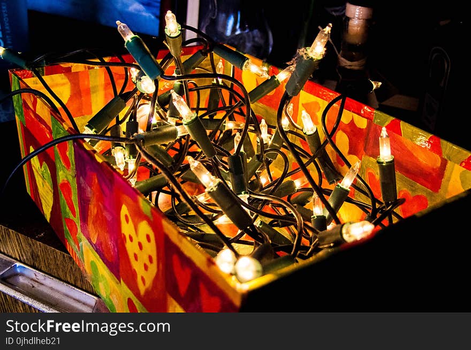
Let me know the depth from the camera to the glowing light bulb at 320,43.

42.9 centimetres

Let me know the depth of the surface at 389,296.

36.1 centimetres

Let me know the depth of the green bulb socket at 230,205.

37.9 centimetres

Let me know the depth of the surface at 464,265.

39.7 centimetres

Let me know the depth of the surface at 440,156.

44.4 centimetres

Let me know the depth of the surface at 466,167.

42.8 centimetres

